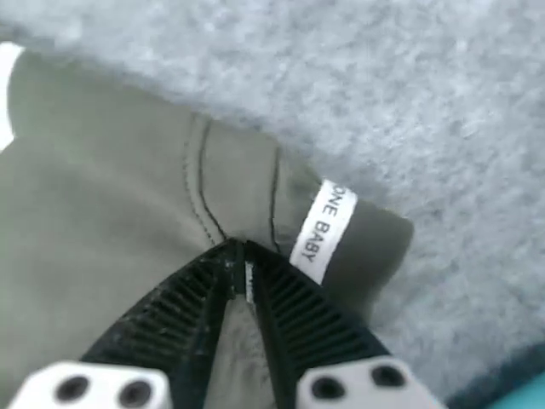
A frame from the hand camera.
The olive shirt @ (103, 187) sits 111 millimetres from the camera.
Looking at pixel (378, 360) and pixel (57, 98), what sits nearer the lens is pixel (378, 360).
The distance from the camera to the white label @ (322, 231) is 114 millimetres.
Pixel (197, 77) is at a depth of 102 millimetres.
Of the pair pixel (131, 107) and pixel (24, 343), the one farther out is pixel (24, 343).
The range from the camera to pixel (414, 172) is 112 millimetres.
The distance from the camera to pixel (163, 256) comes out to 119 millimetres.
